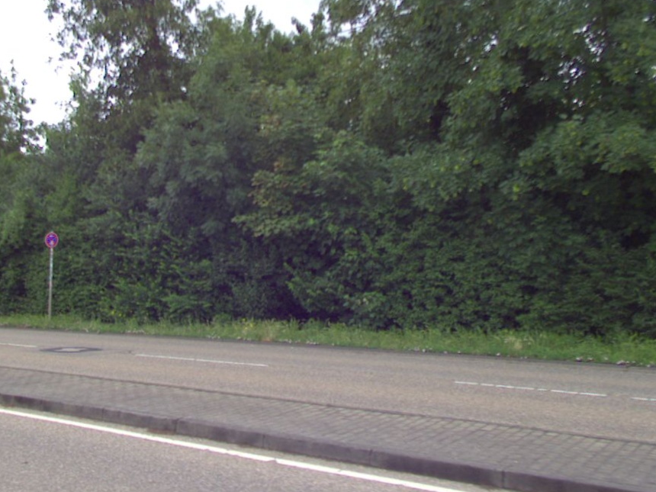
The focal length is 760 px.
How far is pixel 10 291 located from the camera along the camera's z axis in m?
23.5

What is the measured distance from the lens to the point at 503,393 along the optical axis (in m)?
10.0

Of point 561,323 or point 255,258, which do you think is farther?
point 255,258

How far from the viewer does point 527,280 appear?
15769mm

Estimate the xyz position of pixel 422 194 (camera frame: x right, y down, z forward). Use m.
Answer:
(1.81, -0.99, 15.69)

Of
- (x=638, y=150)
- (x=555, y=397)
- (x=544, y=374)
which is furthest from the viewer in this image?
(x=638, y=150)

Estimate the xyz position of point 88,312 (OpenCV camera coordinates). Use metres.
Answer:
(-6.97, 1.88, 21.39)

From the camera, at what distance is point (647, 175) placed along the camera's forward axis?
14947mm

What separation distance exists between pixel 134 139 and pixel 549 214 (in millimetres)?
12321

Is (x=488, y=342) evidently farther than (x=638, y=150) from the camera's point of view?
Yes

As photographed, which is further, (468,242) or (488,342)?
(468,242)

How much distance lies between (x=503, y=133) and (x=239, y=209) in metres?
6.04

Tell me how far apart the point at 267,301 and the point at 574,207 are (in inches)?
272

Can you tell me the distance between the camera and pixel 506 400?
9479 mm

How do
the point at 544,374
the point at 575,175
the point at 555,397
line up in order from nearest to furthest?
the point at 555,397, the point at 544,374, the point at 575,175

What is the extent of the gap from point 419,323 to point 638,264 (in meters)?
4.19

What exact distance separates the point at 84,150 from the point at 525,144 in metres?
14.0

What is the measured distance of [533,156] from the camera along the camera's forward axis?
17063 millimetres

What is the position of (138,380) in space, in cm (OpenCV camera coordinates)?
(-267, 186, 1048)

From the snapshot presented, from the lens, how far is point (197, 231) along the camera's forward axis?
1925 centimetres

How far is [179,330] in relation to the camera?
18860mm

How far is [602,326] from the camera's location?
15.1 metres

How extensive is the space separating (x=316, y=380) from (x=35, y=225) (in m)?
14.7
